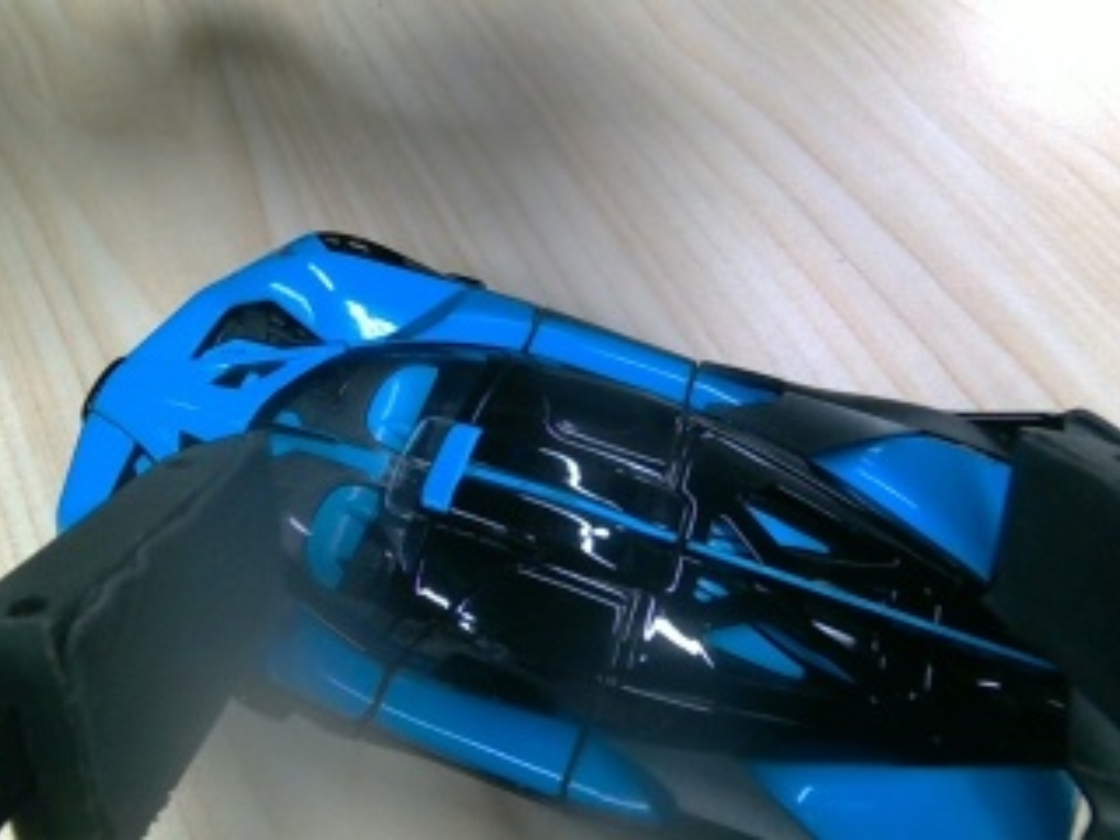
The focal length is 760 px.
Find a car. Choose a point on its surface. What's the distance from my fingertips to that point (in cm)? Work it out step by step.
Where the fingertips would meet: pixel (628, 477), depth ≈ 11.2 cm
Car: pixel (638, 551), depth ≈ 9.0 cm
Ahead = object depth - fingertip depth = 9.0 - 11.2 = -2.2 cm
Right of the fingertips ≈ -0.1 cm
Down from the fingertips ≈ 0.7 cm
Total distance = √(ahead² + right² + down²) = √((-2.2)² + (-0.1)² + 0.7²) = 2.3 cm
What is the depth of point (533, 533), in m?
0.091
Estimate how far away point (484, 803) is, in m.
0.107
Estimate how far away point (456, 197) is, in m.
0.153
